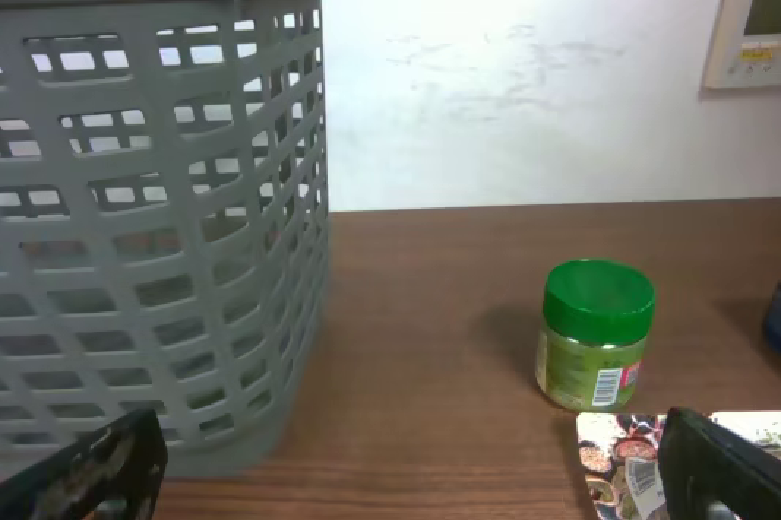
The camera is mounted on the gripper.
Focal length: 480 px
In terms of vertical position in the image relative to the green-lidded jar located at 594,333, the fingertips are further down.
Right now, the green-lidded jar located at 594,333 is 0.209 m from the gripper tips.
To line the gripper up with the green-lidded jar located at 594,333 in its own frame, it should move 0.102 m right and 0.083 m down.
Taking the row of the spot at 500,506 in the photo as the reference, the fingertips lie above it.
